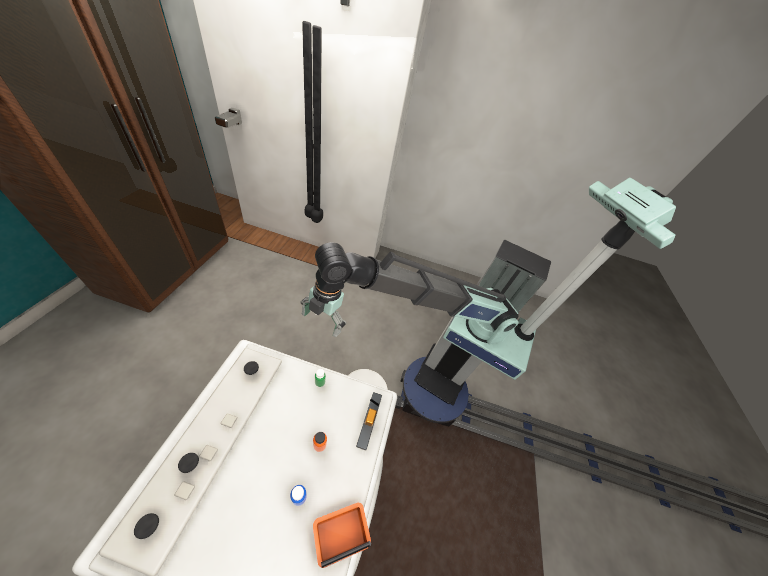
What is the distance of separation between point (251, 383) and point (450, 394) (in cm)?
124.2

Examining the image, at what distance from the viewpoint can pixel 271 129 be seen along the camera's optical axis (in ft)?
7.12

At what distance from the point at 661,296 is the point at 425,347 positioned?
122.19 inches

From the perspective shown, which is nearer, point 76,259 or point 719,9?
point 719,9

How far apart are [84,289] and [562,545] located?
3605 millimetres

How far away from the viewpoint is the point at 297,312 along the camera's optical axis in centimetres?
234.3

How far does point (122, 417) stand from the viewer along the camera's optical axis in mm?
1662

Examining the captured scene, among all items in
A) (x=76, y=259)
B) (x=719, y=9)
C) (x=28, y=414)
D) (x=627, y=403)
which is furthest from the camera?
(x=627, y=403)

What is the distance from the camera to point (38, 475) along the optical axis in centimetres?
144.0

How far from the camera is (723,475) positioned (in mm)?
2049

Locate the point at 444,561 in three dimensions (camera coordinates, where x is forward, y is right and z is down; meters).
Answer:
(1.474, 0.311, 1.408)

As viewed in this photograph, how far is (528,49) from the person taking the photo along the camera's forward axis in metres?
1.73

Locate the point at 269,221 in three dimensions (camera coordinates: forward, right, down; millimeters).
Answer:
(2831, -1132, -657)

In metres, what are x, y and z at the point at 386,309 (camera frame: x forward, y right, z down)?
(2.522, 0.022, 0.189)

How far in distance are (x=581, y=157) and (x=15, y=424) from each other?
382.9 cm

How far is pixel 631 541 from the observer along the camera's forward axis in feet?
5.54

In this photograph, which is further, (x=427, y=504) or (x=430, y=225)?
(x=430, y=225)

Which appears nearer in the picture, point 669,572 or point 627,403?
point 669,572

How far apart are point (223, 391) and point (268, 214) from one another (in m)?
2.13

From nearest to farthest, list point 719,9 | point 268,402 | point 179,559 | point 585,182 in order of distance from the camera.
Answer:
point 179,559
point 268,402
point 719,9
point 585,182

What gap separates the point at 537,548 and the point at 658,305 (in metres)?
3.05

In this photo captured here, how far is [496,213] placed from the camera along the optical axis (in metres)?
2.50

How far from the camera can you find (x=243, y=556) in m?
0.77
